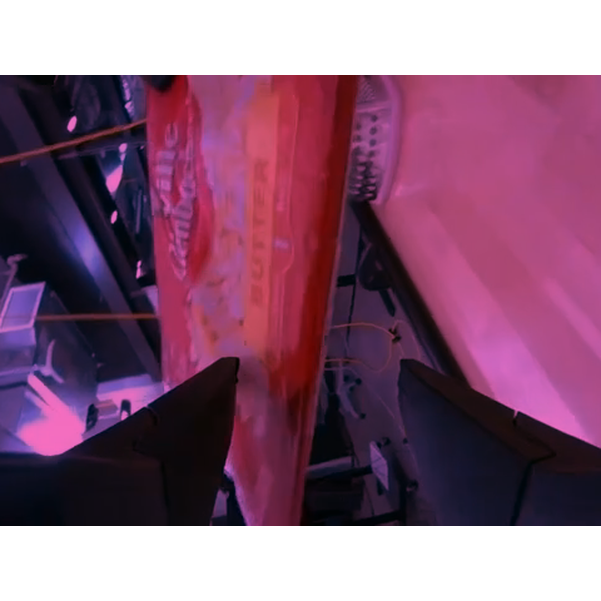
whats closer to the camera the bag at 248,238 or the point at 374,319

The nearer one is the bag at 248,238.

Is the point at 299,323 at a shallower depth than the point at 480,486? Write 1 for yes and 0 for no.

0

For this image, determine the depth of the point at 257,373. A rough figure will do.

Estimated at 11 cm.

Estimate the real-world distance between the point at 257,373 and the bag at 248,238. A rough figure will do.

Approximately 4 cm.

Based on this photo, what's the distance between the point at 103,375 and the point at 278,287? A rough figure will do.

About 508 cm.

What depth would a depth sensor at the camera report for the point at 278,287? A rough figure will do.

Maybe 10 cm.

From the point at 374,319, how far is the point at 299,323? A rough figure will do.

323 cm or so.

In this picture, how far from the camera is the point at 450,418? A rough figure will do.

Its depth is about 8 cm.

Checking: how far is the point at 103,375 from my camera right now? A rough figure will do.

The camera is 455 cm from the point at 103,375.

